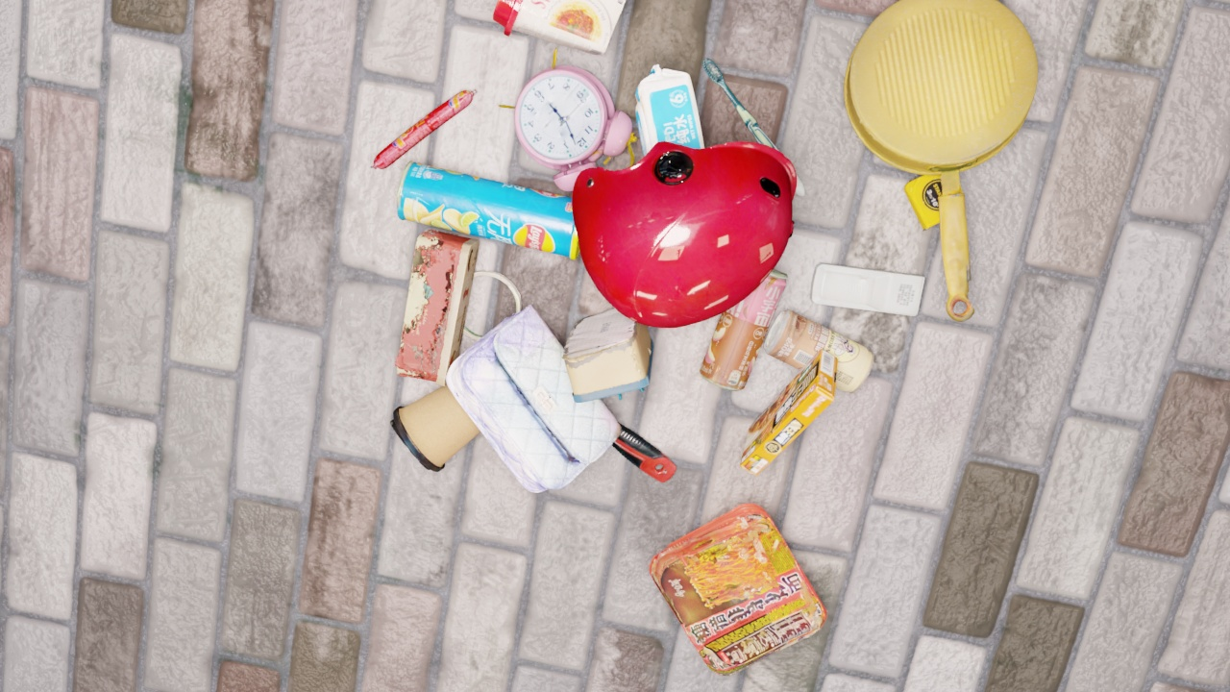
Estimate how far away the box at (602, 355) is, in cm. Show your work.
Endpoints: (608, 309), (608, 397)
Actual size ≈ 9.7 cm
Size in the image = 397 − 309 = 88 px
Focal length ≈ 880 px
Distance from the camera = focal length × actual size ÷ size in the image = 880 × 9.7 ÷ 88 = 97.0 cm
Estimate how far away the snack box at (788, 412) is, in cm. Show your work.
Endpoints: (740, 462), (836, 367)
Actual size ≈ 15.5 cm
Size in the image = √((836 − 740)² + (462 − 367)²) = 135 px
Distance from the camera = focal length × actual size ÷ size in the image = 880 × 15.5 ÷ 135 = 101.0 cm
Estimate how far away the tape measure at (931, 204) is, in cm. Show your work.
Endpoints: (908, 200), (959, 175)
Actual size ≈ 6.4 cm
Size in the image = √((959 − 908)² + (200 − 175)²) = 57 px
Distance from the camera = focal length × actual size ÷ size in the image = 880 × 6.4 ÷ 57 = 98.8 cm
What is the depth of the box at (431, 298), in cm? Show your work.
Endpoints: (448, 232), (421, 380)
Actual size ≈ 17.3 cm
Size in the image = √((448 − 421)² + (380 − 232)²) = 150 px
Distance from the camera = focal length × actual size ÷ size in the image = 880 × 17.3 ÷ 150 = 101.5 cm
